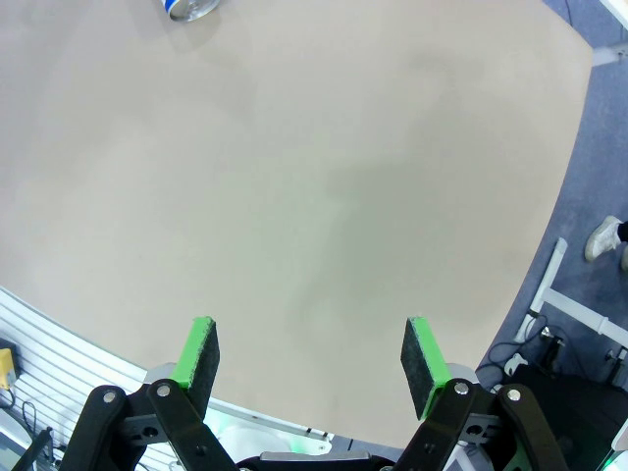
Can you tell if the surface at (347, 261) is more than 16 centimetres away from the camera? Yes.
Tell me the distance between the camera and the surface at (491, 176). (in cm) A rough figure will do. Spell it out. Thirty-four centimetres.
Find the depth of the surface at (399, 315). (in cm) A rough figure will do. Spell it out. Thirty-six centimetres.
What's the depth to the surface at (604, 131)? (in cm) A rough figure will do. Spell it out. One hundred twenty-one centimetres.
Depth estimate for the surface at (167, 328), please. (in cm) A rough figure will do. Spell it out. Thirty-five centimetres.
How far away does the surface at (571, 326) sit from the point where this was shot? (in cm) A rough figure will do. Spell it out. One hundred thirty-seven centimetres.
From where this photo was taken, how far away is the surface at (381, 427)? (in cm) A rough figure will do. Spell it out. Thirty-nine centimetres.
